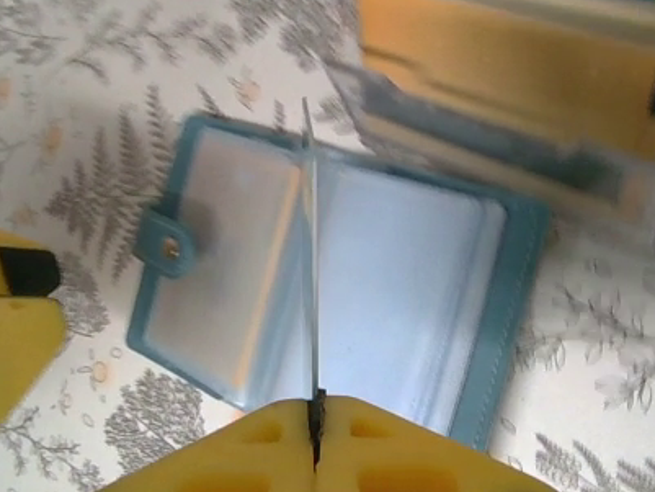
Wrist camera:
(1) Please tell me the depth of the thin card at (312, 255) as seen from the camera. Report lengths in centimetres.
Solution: Depth: 22 centimetres.
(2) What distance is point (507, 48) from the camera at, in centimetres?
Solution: Somewhere near 16 centimetres.
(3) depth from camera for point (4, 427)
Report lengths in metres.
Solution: Approximately 0.32 metres.
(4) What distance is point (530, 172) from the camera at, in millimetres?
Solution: Around 187 millimetres.
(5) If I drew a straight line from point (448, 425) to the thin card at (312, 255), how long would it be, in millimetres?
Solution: Straight line: 71 millimetres.
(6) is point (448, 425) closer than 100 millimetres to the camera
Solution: No
